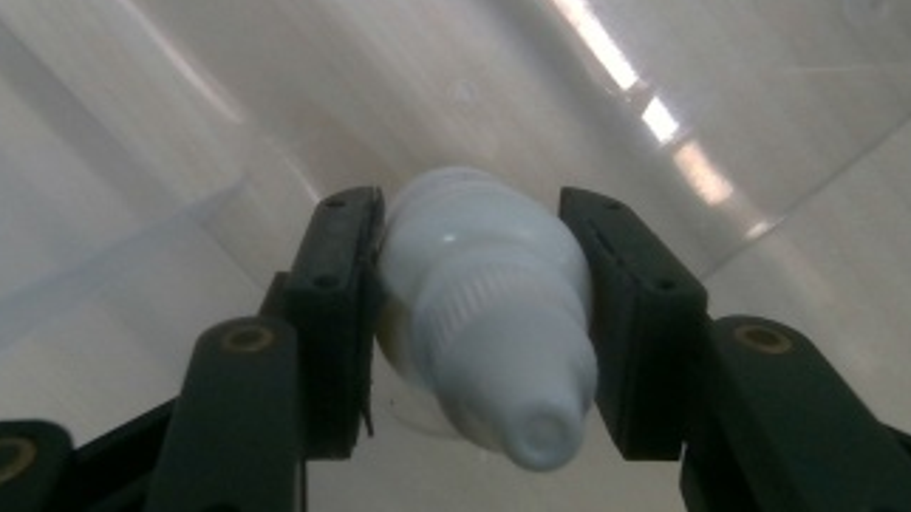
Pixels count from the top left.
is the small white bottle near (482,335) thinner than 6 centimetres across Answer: Yes
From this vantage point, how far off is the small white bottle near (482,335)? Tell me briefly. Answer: Maybe 6.9 centimetres.
